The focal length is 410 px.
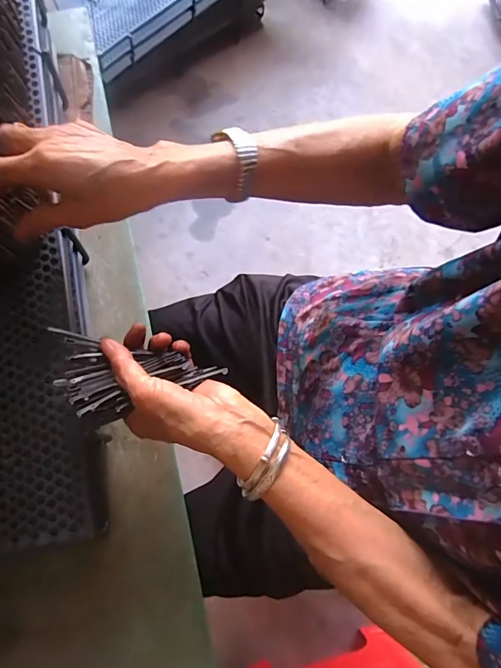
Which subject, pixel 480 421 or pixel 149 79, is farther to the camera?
pixel 149 79

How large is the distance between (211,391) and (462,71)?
1686 mm

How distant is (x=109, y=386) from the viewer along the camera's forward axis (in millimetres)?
315

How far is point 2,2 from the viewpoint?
1.472 ft

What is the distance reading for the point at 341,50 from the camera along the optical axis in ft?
4.92

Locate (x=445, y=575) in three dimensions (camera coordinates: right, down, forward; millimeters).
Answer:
(141, 181, 309)

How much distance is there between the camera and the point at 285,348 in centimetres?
52.9

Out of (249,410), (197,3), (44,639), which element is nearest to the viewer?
(249,410)

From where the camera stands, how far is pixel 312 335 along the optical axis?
479mm

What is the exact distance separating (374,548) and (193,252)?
973mm

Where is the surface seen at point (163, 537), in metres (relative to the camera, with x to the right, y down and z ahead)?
(-0.095, 0.223, 0.413)

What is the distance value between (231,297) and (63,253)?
0.24m

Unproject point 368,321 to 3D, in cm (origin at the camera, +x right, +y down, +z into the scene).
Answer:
(11.2, -0.8, 42.6)

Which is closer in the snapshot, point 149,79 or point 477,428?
point 477,428

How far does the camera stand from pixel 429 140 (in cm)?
33.1

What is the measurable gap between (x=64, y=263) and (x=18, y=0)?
33.6cm

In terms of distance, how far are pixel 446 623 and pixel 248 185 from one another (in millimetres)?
362

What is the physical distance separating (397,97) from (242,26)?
567 millimetres

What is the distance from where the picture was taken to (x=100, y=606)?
14.70 inches

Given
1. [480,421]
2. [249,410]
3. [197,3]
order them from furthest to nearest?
[197,3] > [249,410] > [480,421]

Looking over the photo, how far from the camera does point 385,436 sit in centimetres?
33.6

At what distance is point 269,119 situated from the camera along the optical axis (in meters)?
1.36

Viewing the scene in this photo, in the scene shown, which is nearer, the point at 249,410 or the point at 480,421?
the point at 480,421
